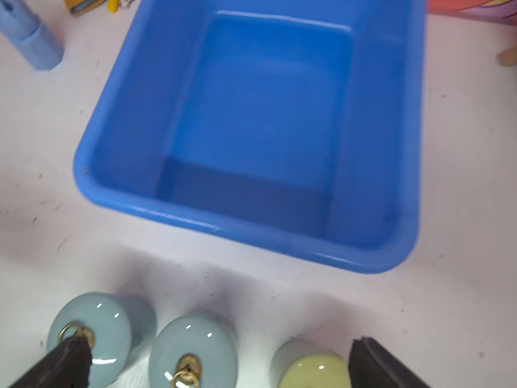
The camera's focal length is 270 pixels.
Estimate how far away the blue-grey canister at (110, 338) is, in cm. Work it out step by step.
Actual span ≈ 7.8 cm
Edge pixels: (71, 300), (133, 360)
Apparent span = √((133 − 71)² + (360 − 300)²) = 86 px
Distance = focal length × actual span / apparent span = 270 × 7.8 / 86 = 24.5 cm
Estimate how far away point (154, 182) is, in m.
0.372
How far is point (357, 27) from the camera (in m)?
0.419
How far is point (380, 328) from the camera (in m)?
0.309
